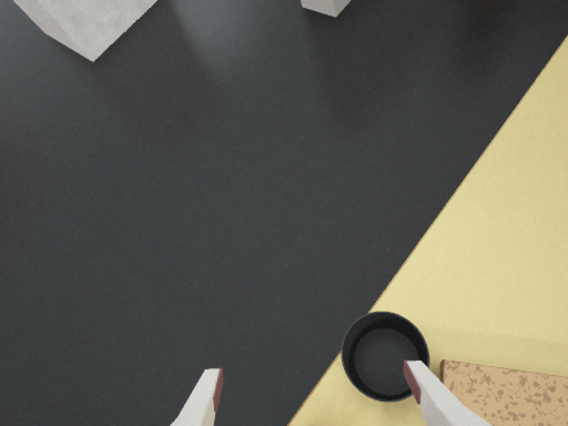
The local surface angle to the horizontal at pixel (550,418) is 0 degrees.
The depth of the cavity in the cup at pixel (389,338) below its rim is 50 mm.
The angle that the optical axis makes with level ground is 60 degrees.
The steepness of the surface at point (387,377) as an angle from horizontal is 0 degrees.
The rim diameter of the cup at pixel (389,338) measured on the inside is 65 mm.
